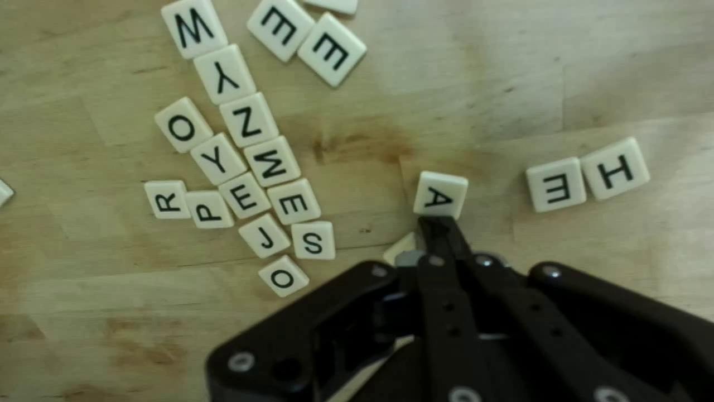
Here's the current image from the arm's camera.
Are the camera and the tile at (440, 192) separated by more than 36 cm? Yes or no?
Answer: No.
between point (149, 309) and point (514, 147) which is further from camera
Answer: Point (149, 309).
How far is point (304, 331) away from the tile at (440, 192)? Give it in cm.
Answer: ~9.2 cm.
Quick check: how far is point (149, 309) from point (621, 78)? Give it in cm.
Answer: ~25.1 cm.
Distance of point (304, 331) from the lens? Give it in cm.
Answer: ~9.4 cm.
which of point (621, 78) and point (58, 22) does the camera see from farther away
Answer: Point (58, 22).
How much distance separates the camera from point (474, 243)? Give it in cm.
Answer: ~17.7 cm.
